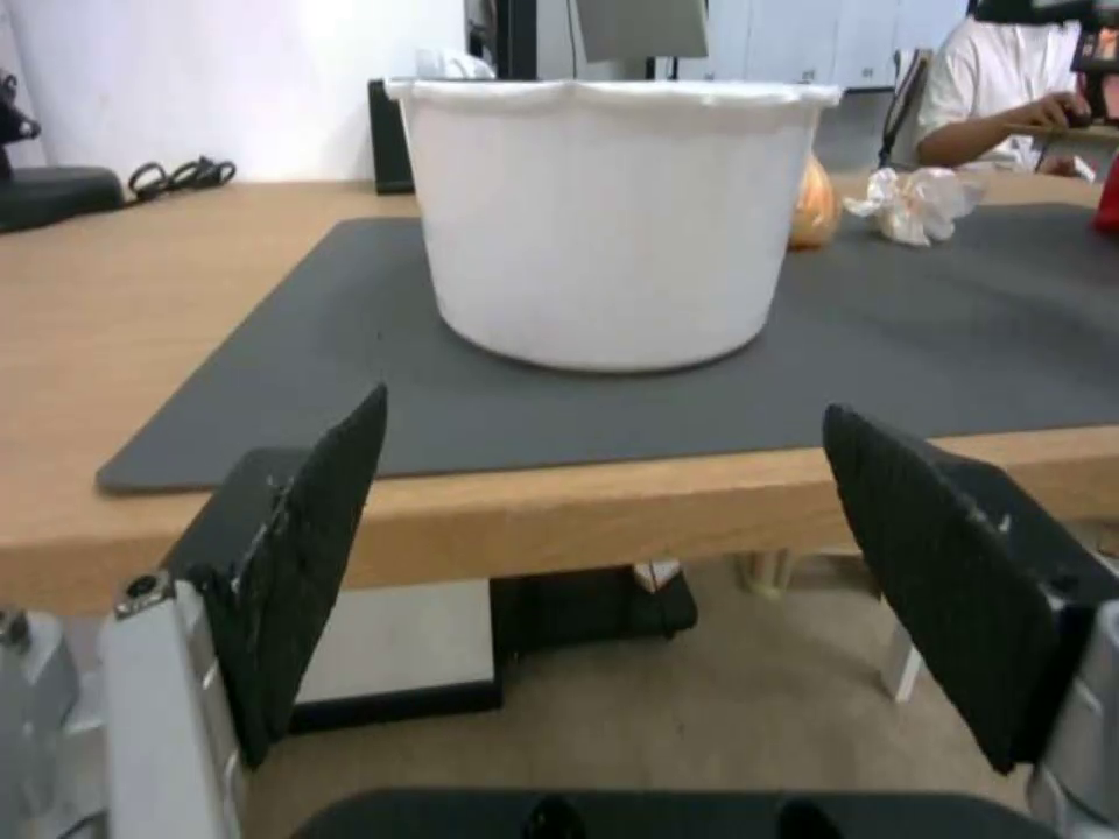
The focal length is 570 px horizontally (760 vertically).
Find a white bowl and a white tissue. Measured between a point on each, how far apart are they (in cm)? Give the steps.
White bowl: at (607, 219), depth ≈ 23.6 cm
White tissue: at (915, 208), depth ≈ 46.5 cm
Gap in the image plane ≈ 28.3 cm
Depth gap = 46.5 - 23.6 = 22.9 cm
Total distance = sqrt(gap in the image plane^2 + depth gap^2) = sqrt(28.3^2 + 22.9^2) = 36.4 cm
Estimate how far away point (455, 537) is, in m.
0.210
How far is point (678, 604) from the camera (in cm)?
127.6
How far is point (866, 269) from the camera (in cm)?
41.4
